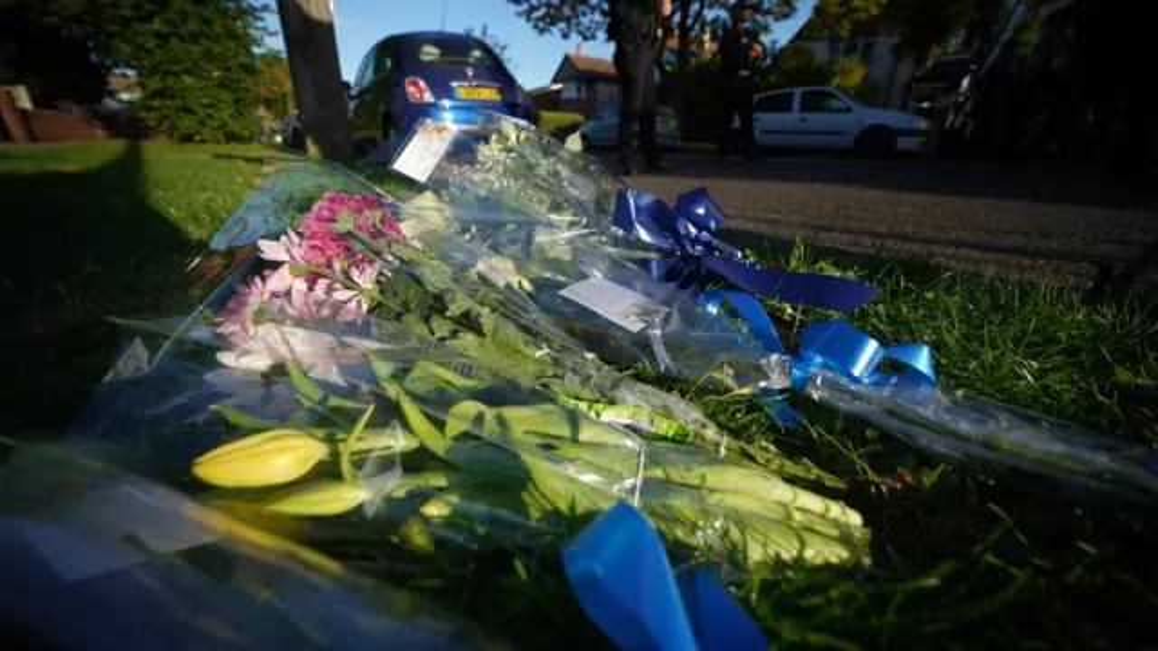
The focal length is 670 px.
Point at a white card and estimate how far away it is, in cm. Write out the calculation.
Pixel: (614, 302)
Opposite edges: (567, 288), (661, 313)
Apparent span = sqrt((661 - 567)^2 + (313 - 288)^2) = 97 px
Real span ≈ 7.5 cm
Distance from the camera = focal length * real span / apparent span = 670 * 7.5 / 97 = 51.8 cm
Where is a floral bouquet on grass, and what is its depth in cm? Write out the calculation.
Pixel: (435, 411)
Opposite edges: (169, 346), (858, 519)
Apparent span = sqrt((858 - 169)^2 + (519 - 346)^2) = 710 px
Real span ≈ 38.6 cm
Distance from the camera = focal length * real span / apparent span = 670 * 38.6 / 710 = 36.4 cm
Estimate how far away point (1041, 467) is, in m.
0.388
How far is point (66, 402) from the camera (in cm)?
37.6
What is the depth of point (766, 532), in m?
0.345
